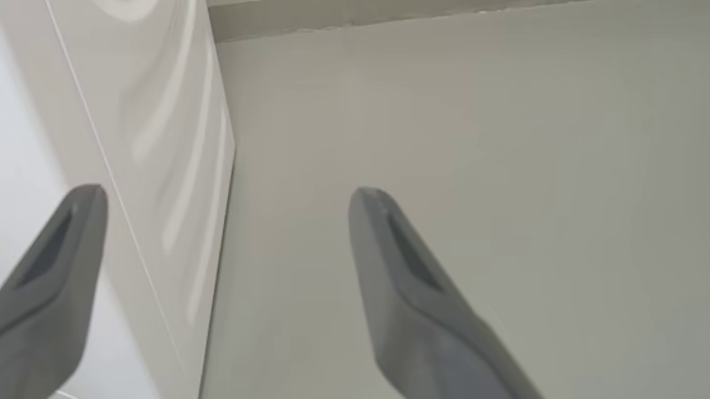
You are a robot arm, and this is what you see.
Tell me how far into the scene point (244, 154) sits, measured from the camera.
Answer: 86.2 centimetres
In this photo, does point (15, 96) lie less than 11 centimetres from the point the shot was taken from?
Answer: No
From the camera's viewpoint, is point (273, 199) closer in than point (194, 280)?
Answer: No
